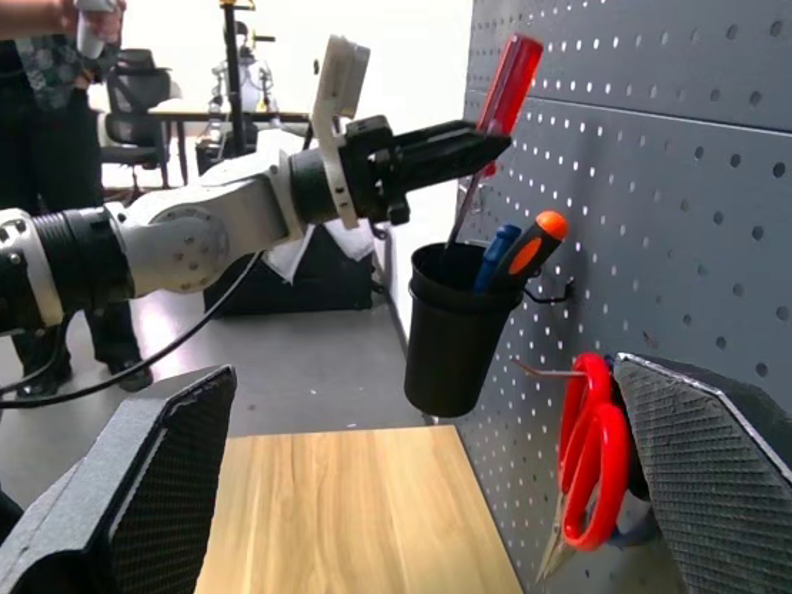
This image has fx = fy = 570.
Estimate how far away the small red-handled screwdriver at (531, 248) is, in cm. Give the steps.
Physical span ~ 6.0 cm
Edges: (497, 290), (559, 216)
Apparent span = sqrt((559 - 497)**2 + (290 - 216)**2) = 97 px
Distance from the camera = focal length * physical span / apparent span = 570 * 6.0 / 97 = 35.3 cm
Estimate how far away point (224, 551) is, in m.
0.510
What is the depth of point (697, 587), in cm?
8.2
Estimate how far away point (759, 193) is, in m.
0.228
